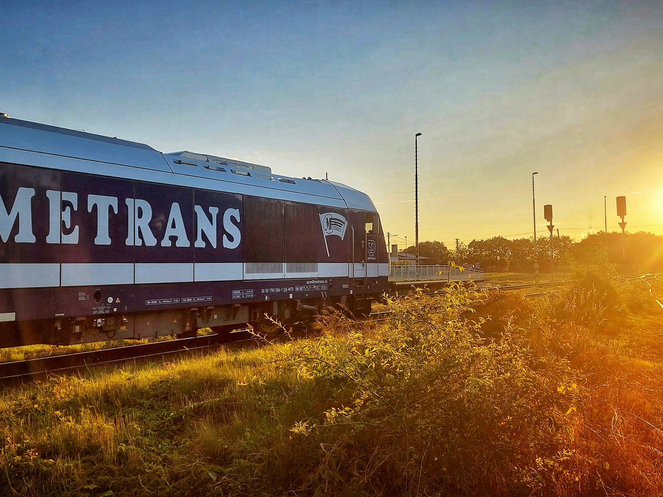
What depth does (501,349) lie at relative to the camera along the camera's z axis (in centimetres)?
462

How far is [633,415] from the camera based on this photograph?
573 cm

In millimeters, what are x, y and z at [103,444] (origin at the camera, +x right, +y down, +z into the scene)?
(-2456, 2115, 5288)

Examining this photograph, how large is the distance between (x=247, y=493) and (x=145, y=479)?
3.51ft

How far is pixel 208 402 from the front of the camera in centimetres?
676

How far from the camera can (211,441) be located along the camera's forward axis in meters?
5.27

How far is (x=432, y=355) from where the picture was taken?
4374 millimetres

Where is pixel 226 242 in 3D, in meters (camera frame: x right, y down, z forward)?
(-2.49, -0.14, 11.59)

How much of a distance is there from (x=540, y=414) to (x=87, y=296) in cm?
797

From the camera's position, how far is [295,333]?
47.4 ft

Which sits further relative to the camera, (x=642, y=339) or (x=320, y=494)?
(x=642, y=339)

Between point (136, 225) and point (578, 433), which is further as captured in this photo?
point (136, 225)

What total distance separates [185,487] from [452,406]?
8.09 ft

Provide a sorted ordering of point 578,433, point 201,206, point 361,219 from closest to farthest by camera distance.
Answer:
point 578,433 < point 201,206 < point 361,219

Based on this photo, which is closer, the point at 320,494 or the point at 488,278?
the point at 320,494

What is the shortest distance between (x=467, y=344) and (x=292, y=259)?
362 inches

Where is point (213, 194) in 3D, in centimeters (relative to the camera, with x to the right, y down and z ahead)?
(-276, -128, 1141)

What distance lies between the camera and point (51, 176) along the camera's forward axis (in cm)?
860

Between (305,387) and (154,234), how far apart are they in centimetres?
602

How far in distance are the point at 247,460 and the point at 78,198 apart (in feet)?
21.3

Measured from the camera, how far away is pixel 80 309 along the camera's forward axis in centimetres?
888

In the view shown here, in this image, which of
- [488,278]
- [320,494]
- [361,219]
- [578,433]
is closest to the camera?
[320,494]

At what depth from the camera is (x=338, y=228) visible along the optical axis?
14901mm
